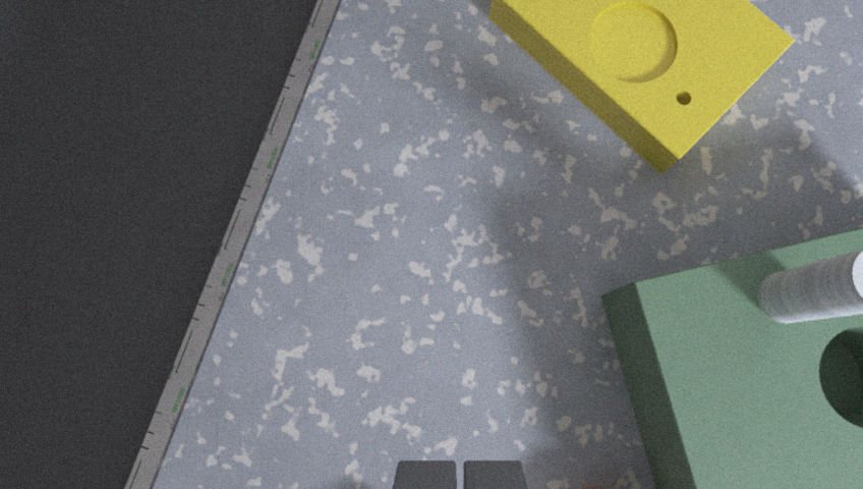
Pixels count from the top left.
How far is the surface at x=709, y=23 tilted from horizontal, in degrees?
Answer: 0
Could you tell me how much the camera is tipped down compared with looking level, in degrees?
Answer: 79
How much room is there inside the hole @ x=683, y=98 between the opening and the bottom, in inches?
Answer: 0.2
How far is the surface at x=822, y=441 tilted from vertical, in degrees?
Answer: 90
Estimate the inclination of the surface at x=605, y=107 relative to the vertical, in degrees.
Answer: 0
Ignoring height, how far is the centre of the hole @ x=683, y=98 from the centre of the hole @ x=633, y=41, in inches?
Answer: 1.2
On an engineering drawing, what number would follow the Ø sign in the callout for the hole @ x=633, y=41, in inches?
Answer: 1.4
